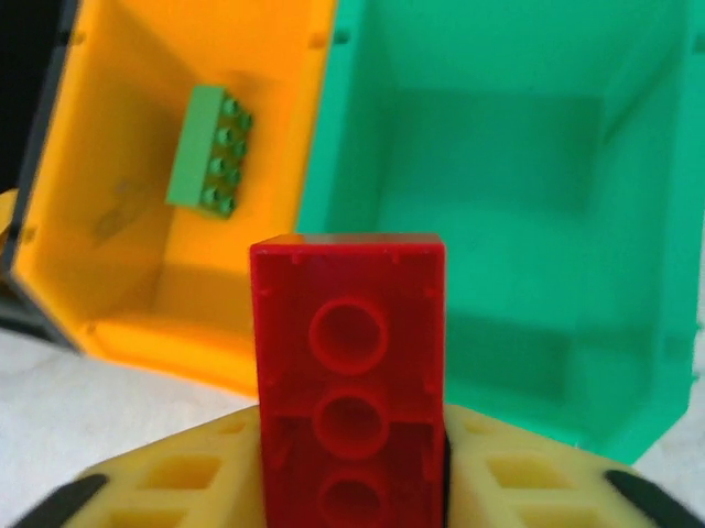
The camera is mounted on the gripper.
> Drawing a vertical divider line midway between the red lego at (350, 305) and the green lego at (206, 173), which side of it is the red lego at (350, 305) on, left or right?
right
> Consider two statements: the red lego at (350, 305) is to the right of the green lego at (206, 173), and the red lego at (350, 305) is to the left of the green lego at (206, 173). Which statement holds, the first claim or the second claim?
the first claim
> Pulling a blind down over this picture from the top, which disappears first: the green lego at (206, 173) or the red lego at (350, 305)?
the green lego
> If the items were listed from top to bottom as they appear in the image, would the red lego at (350, 305) come after the green lego at (206, 173)?
yes
